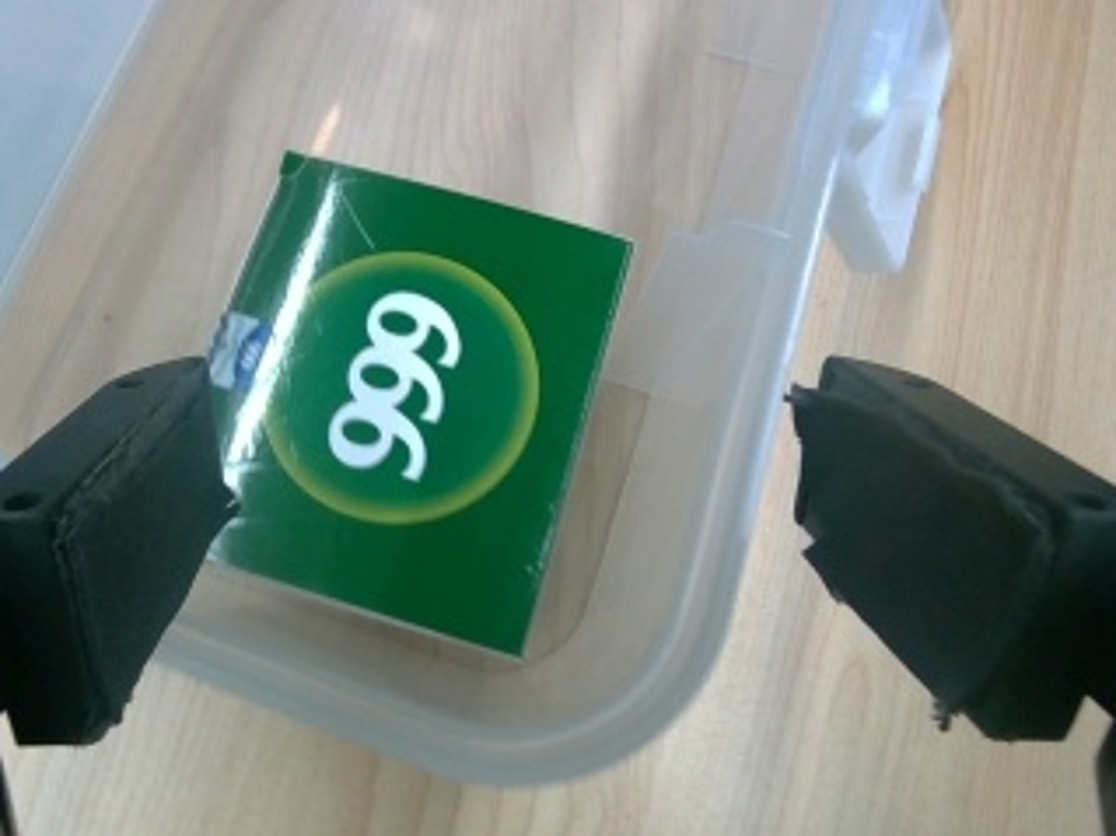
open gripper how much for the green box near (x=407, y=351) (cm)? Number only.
7.4
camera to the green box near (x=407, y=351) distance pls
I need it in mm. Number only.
149
